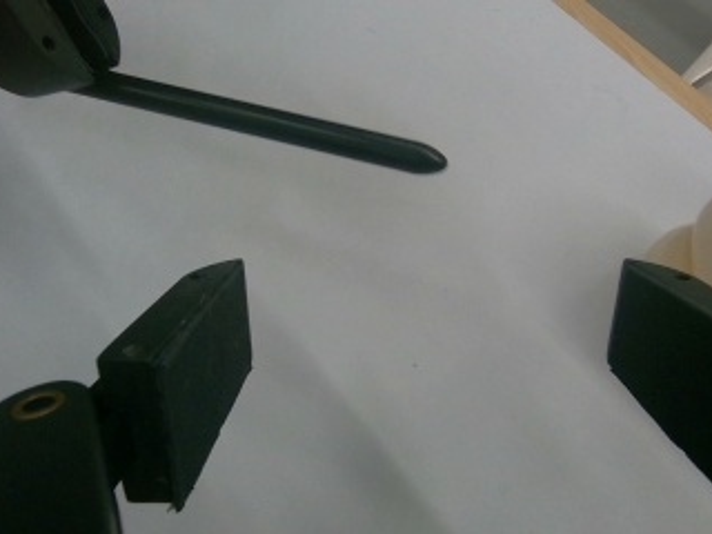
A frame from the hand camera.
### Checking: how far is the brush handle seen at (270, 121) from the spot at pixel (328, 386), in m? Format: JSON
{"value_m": 0.092}

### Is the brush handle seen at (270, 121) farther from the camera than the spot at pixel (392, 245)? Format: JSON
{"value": false}

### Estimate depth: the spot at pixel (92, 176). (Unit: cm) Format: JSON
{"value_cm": 18.9}

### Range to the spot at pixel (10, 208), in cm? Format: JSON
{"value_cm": 17.5}

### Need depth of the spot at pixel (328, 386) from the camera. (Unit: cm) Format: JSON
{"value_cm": 16.6}

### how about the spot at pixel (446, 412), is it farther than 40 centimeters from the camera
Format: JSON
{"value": false}

